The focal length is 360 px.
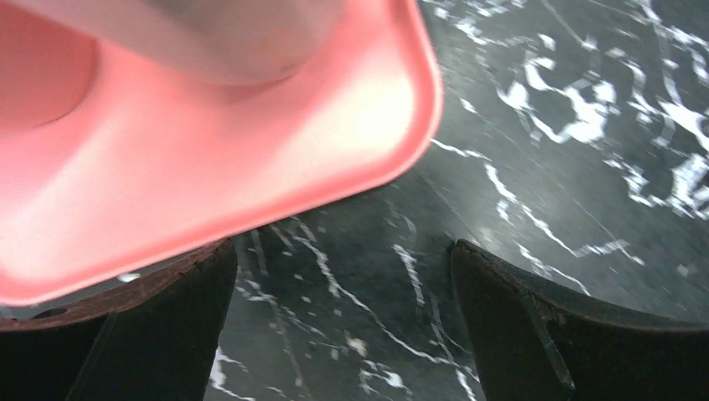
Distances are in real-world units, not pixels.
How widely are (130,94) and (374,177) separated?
0.112 meters

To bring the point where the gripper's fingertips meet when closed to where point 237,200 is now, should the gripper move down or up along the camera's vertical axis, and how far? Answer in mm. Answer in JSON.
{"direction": "up", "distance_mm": 19}

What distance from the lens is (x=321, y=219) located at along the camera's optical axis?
0.155 metres

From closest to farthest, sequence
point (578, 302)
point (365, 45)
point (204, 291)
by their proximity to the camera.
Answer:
point (578, 302) < point (204, 291) < point (365, 45)

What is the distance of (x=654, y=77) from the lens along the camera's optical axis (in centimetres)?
14.0

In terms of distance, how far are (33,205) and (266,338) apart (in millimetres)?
122

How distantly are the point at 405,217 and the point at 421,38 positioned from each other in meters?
0.071

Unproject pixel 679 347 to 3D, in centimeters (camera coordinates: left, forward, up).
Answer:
(-4.5, 4.8, -1.9)

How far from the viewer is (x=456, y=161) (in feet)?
0.488

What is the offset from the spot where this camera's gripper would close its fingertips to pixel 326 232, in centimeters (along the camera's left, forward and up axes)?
(0.7, 0.6, 0.5)

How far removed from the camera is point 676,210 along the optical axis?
14.4 centimetres

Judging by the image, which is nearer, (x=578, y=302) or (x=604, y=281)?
(x=578, y=302)

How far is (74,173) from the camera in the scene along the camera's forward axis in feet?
0.525

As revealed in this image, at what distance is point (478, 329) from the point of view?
12.0 centimetres

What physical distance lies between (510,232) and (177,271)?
0.125 m

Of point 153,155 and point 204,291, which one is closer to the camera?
point 204,291

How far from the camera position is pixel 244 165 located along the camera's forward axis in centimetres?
15.5

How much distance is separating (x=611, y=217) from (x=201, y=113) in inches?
6.92

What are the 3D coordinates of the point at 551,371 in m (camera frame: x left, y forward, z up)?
(-0.044, 0.078, -0.037)

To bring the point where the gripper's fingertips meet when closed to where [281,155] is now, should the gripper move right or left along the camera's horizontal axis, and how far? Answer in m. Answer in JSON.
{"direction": "left", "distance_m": 0.026}

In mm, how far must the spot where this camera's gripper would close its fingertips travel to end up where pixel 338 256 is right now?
8

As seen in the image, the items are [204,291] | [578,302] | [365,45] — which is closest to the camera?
[578,302]

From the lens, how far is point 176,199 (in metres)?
0.157

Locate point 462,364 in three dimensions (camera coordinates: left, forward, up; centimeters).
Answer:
(-5.0, 15.6, -7.0)

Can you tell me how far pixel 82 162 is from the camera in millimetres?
159

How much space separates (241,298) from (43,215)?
0.324ft
